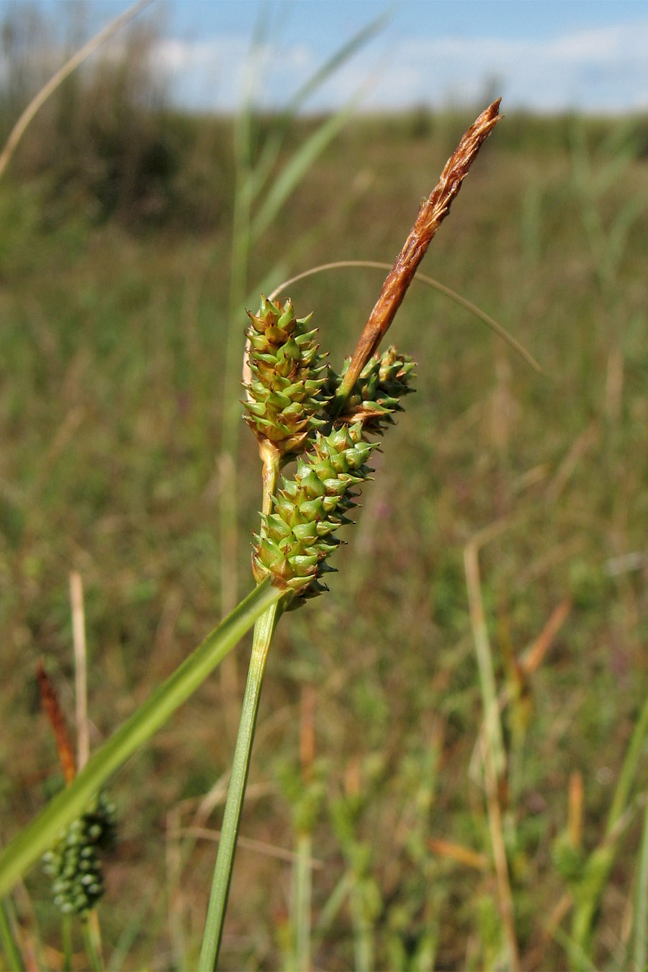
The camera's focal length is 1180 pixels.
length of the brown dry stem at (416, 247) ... 2.2cm.
